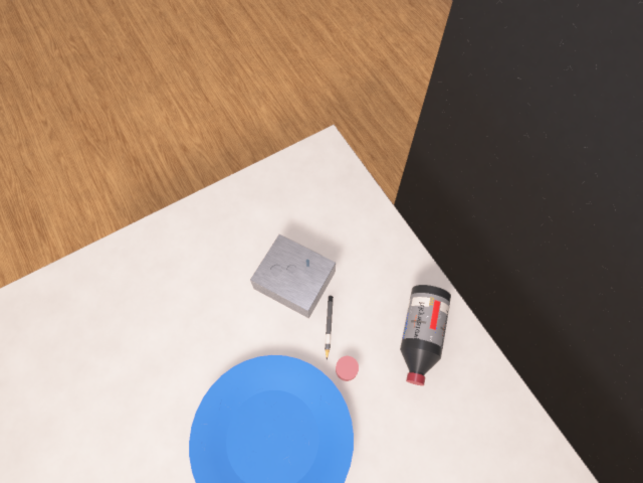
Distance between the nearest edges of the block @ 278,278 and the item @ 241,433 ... 8 centimetres
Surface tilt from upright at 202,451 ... 69°
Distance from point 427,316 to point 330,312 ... 17 centimetres
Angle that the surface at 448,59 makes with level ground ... 90°
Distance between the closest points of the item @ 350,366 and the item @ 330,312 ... 2 centimetres
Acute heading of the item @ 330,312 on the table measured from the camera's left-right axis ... 86°
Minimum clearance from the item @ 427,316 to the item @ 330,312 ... 12 centimetres
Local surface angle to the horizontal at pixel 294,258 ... 0°
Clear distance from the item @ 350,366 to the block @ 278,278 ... 9 centimetres
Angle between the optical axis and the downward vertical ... 24°
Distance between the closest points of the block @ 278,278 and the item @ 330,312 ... 1 centimetre
